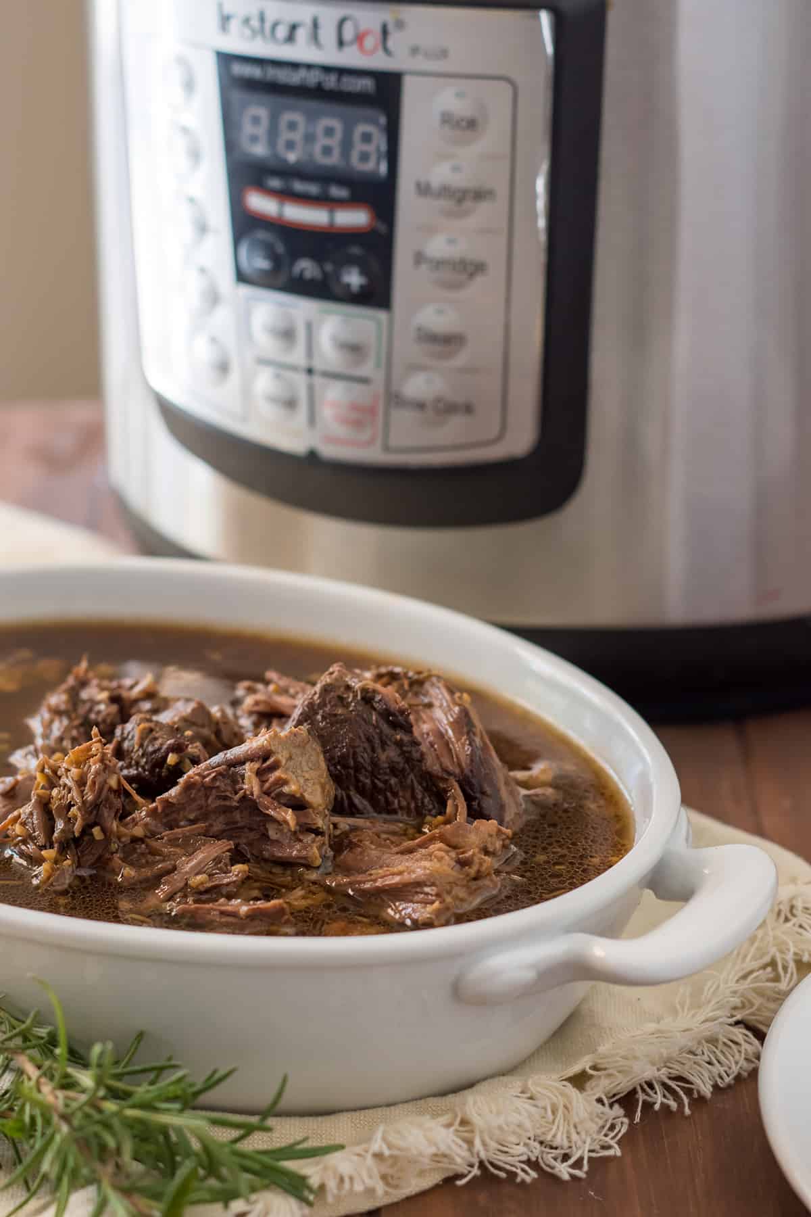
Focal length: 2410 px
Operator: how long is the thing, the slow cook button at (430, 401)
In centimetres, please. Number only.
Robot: 2.8
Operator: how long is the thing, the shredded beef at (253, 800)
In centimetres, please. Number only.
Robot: 5.8
